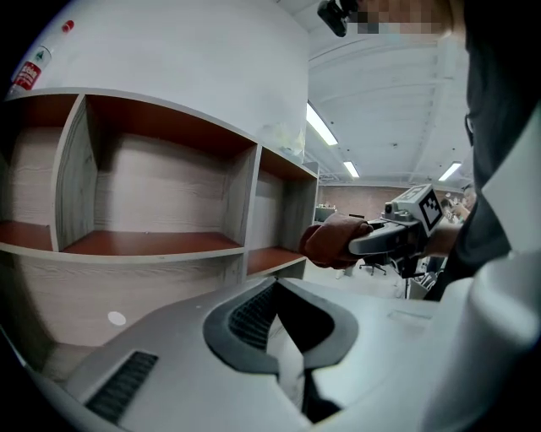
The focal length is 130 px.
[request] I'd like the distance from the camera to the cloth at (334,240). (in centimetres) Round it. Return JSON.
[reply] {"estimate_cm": 18}
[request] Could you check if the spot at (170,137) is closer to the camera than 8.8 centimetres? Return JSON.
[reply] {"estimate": false}
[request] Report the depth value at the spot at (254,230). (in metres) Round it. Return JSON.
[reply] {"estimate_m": 0.42}
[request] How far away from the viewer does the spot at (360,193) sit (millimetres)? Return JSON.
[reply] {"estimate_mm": 4048}
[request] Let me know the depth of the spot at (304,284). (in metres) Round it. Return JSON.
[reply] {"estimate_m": 0.09}
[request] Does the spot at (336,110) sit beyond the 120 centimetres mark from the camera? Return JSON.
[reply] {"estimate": true}
